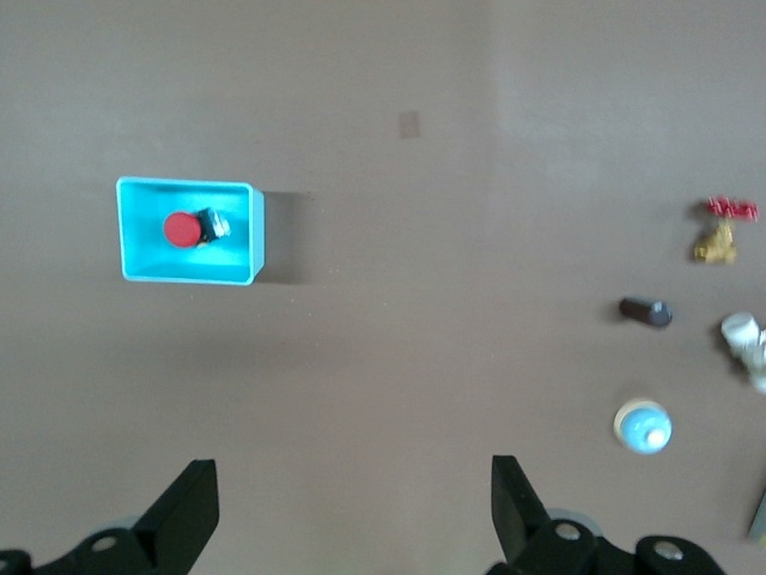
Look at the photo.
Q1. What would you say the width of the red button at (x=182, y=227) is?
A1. 1.5in

